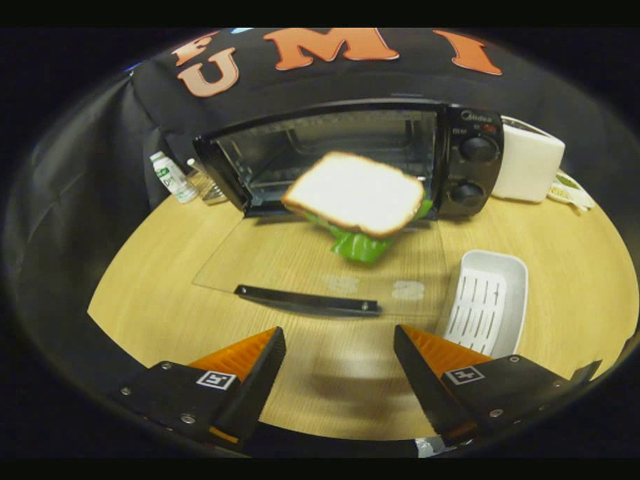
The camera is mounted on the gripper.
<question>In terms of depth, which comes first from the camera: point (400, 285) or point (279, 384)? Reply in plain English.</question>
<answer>Point (279, 384) is in front.</answer>
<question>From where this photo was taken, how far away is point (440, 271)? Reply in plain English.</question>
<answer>I'd say 207 mm.</answer>
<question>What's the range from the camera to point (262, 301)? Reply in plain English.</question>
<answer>Estimated at 231 mm.</answer>
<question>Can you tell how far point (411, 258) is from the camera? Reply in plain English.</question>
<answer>The camera is 230 mm from point (411, 258).</answer>
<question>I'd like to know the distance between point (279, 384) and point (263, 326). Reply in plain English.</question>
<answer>Roughly 75 mm.</answer>
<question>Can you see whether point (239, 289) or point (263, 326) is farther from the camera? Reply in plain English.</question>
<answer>Point (239, 289) is more distant.</answer>
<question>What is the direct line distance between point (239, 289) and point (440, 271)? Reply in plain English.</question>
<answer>About 262 mm apart.</answer>
